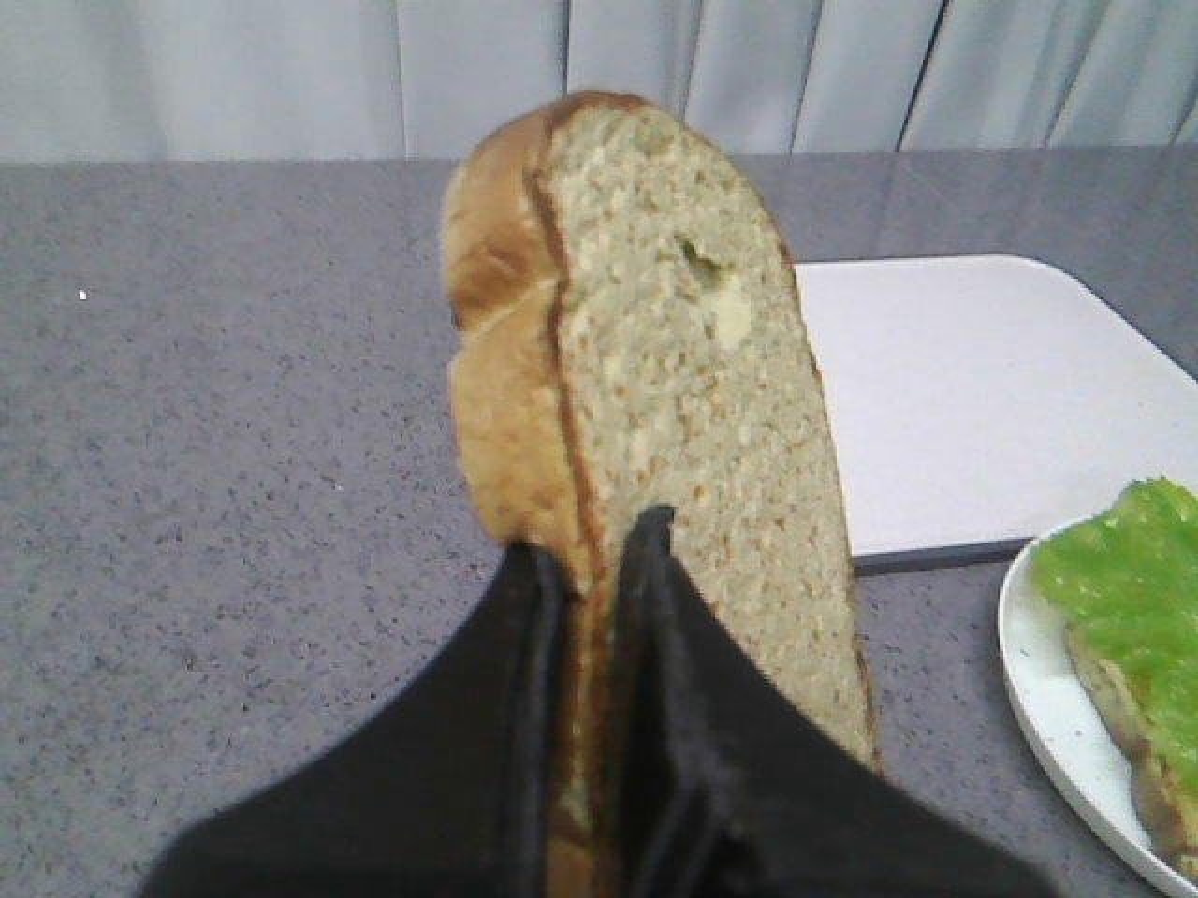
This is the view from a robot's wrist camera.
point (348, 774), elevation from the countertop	21 centimetres
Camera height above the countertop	28 centimetres
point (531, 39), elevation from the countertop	8 centimetres
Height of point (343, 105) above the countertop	4 centimetres
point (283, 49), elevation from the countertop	7 centimetres
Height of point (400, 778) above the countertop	21 centimetres
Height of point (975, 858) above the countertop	22 centimetres
